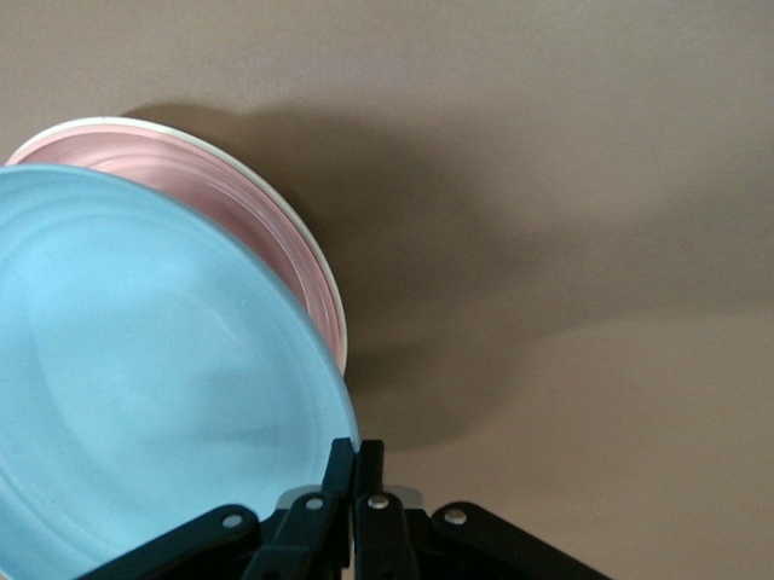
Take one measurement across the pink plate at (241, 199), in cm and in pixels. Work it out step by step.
Real size ~ 13.9 cm
Edge pixels: (60, 124), (340, 298)
Size in the image = sqrt((340 - 60)**2 + (298 - 124)**2) = 330 px
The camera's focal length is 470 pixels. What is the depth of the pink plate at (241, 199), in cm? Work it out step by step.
Distance = focal length * real size / size in the image = 470 * 13.9 / 330 = 19.8 cm
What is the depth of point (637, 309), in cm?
21.4
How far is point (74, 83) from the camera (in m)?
0.219
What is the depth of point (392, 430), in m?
0.271
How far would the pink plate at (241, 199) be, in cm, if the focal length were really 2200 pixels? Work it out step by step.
Distance = focal length * real size / size in the image = 2200 * 13.9 / 330 = 92.7 cm
